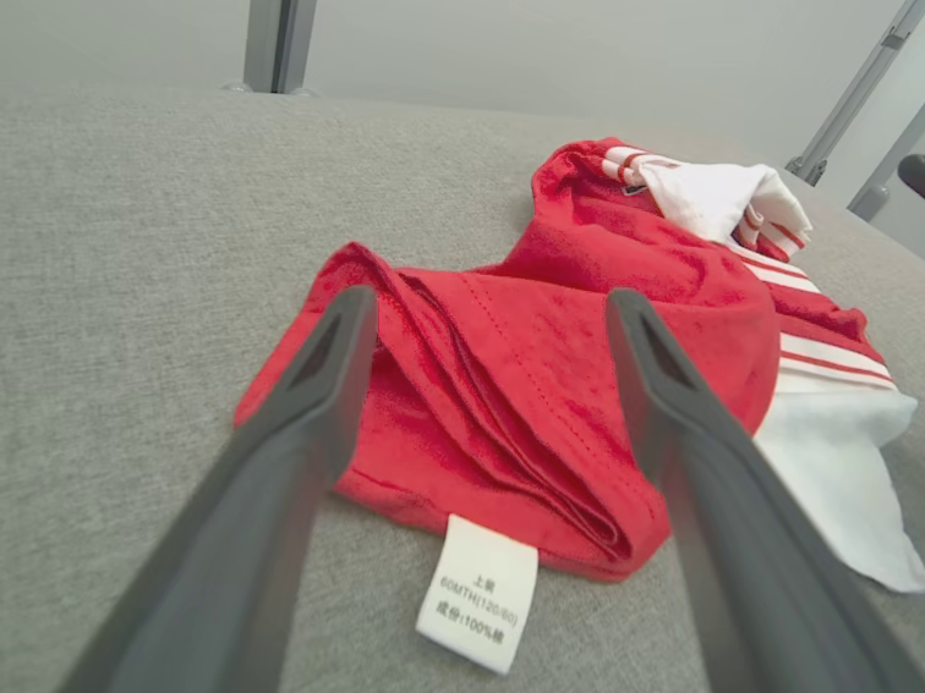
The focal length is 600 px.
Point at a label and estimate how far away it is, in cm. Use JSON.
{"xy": [476, 592], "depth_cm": 14.6}
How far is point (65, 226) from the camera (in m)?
0.207
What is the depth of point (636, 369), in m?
0.086
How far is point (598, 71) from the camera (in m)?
0.837
